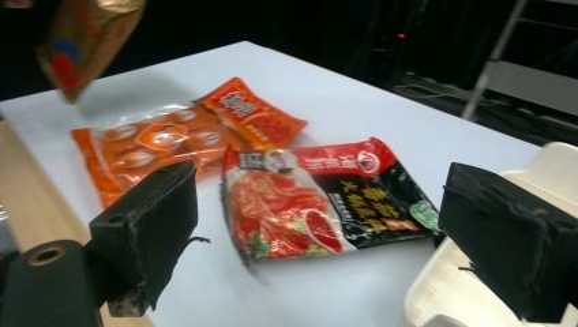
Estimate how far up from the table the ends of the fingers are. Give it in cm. The drop is 16cm.
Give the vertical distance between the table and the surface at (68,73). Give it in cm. It's 7cm up.
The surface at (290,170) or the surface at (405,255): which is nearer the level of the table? It's the surface at (405,255).
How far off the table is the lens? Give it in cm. It's 23cm up.
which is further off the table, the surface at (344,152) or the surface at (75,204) It's the surface at (344,152).
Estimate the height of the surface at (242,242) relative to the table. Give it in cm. Its height is 3cm.
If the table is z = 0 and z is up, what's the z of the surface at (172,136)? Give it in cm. Its height is 2cm.
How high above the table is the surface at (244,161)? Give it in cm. It's 3cm up.
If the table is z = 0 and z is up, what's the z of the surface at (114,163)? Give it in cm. Its height is 2cm.
